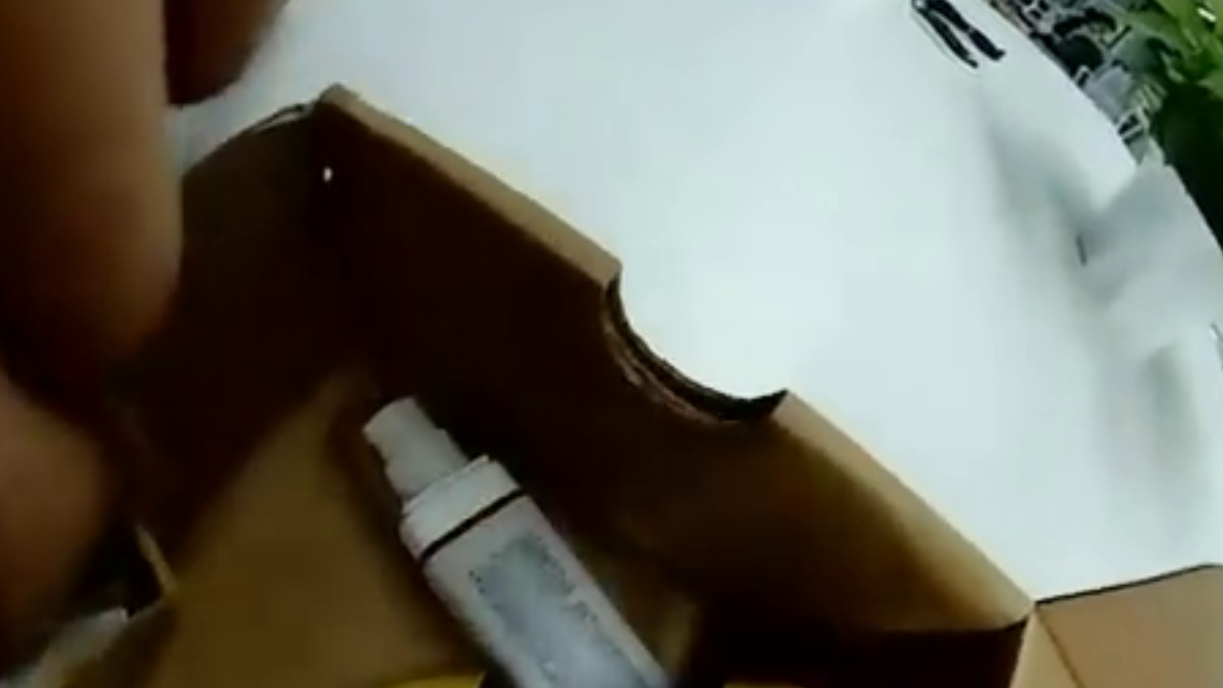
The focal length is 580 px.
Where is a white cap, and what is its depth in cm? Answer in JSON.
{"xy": [413, 449], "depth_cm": 12.0}
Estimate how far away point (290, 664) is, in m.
0.12
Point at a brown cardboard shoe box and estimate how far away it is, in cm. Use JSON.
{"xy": [364, 266], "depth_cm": 10.9}
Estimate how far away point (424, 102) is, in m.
0.21
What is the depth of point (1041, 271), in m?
0.29
